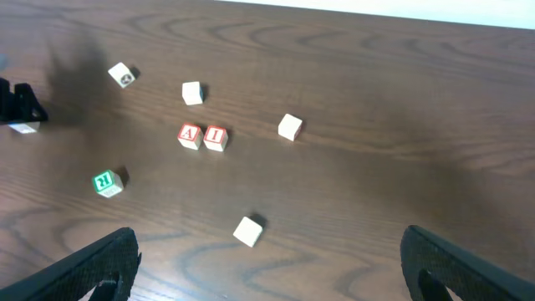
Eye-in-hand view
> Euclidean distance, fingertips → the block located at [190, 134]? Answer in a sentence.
The block located at [190, 134] is 38.8 centimeters away.
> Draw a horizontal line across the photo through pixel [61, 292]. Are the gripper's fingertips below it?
No.
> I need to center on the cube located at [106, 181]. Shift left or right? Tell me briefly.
Left, that's it.
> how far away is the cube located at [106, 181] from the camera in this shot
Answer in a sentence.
That's 42.7 centimeters.
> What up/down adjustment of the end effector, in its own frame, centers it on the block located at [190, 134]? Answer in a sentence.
You'd move 9.5 centimeters down.
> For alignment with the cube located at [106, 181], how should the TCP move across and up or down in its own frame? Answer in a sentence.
Go 25.3 centimeters left and 15.2 centimeters down.
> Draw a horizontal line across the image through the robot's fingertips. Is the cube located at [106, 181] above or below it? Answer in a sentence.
The cube located at [106, 181] appears above the robot's fingertips in the image.
